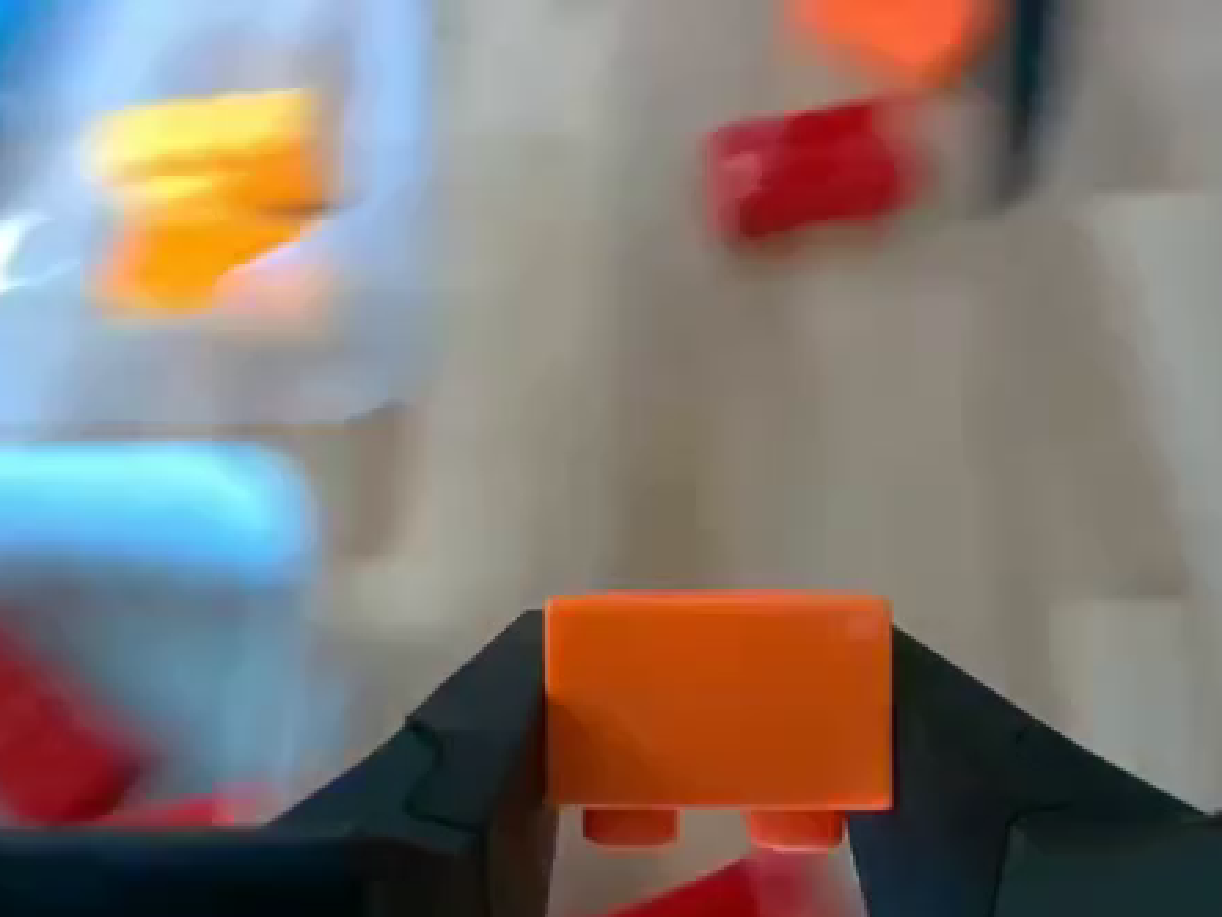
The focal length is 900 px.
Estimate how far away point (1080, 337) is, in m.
0.267
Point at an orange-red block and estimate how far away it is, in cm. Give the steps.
Location: (722, 700)
Opposite edges: (546, 720), (893, 720)
Size in pixels = 893 - 546 = 347 px
Actual size ≈ 3.1 cm
Depth = focal length · actual size / size in pixels = 900 · 3.1 / 347 = 8.0 cm
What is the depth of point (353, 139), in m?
0.317
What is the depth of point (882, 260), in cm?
28.4
